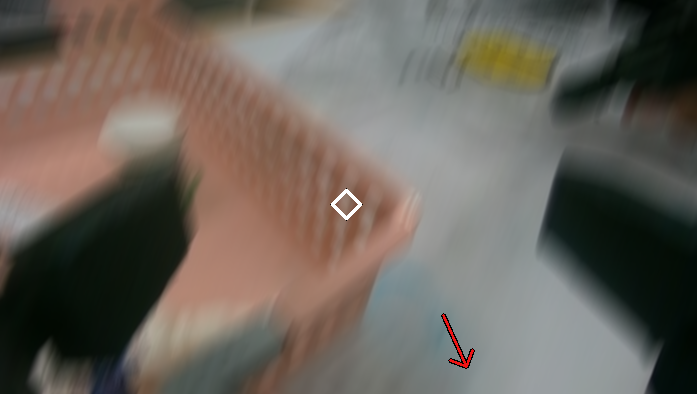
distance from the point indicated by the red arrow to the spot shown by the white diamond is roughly 0.101 metres
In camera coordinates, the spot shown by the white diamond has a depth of 0.164 metres.
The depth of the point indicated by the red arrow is 0.176 metres.
